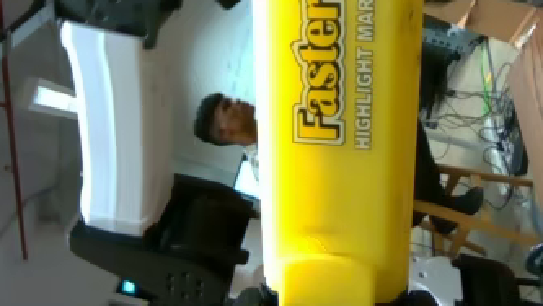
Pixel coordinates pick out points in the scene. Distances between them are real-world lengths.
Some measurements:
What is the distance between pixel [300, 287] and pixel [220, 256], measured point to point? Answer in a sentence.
A string stretched from pixel [300, 287] to pixel [220, 256] would measure 356 millimeters.
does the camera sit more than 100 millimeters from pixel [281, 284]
No
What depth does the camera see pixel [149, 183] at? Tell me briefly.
The depth of pixel [149, 183] is 399 millimeters.
